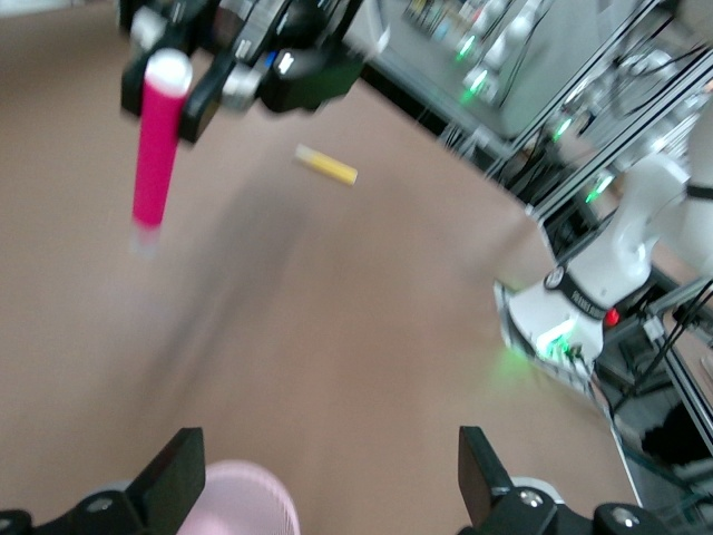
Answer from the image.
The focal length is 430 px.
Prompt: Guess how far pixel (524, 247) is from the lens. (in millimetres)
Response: Roughly 1210 millimetres from the viewpoint.

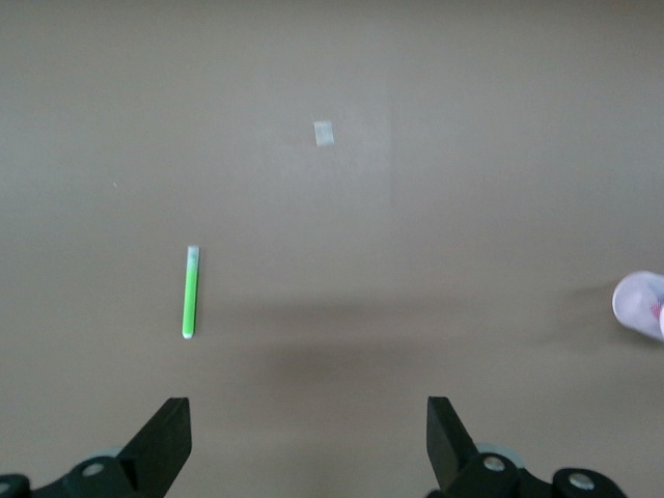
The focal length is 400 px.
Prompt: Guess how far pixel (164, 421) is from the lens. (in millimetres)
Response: Roughly 129 millimetres from the viewpoint.

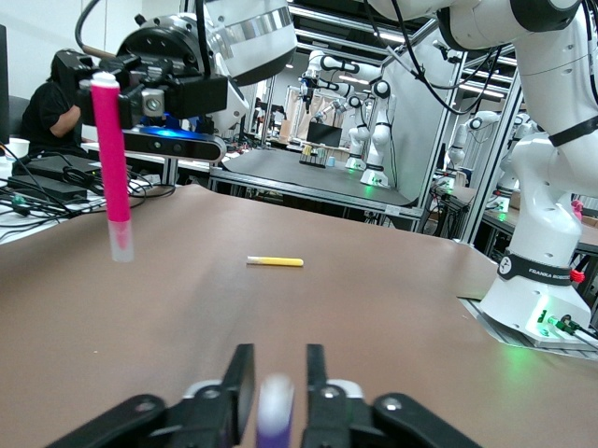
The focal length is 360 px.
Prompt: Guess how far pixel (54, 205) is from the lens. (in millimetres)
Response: Roughly 881 millimetres from the viewpoint.

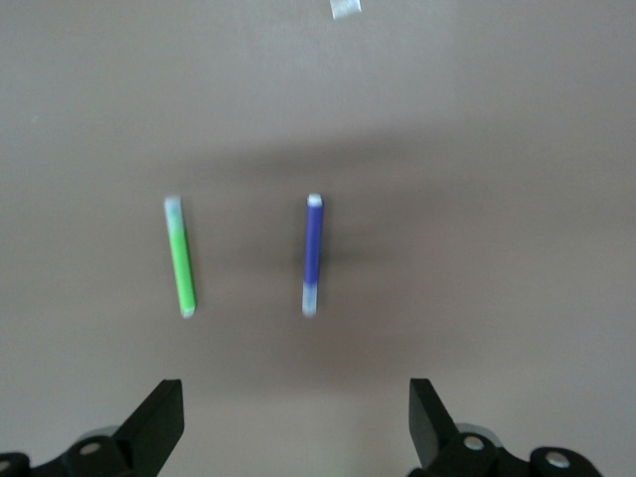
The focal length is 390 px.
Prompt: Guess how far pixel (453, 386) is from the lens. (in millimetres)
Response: Roughly 473 millimetres from the viewpoint.

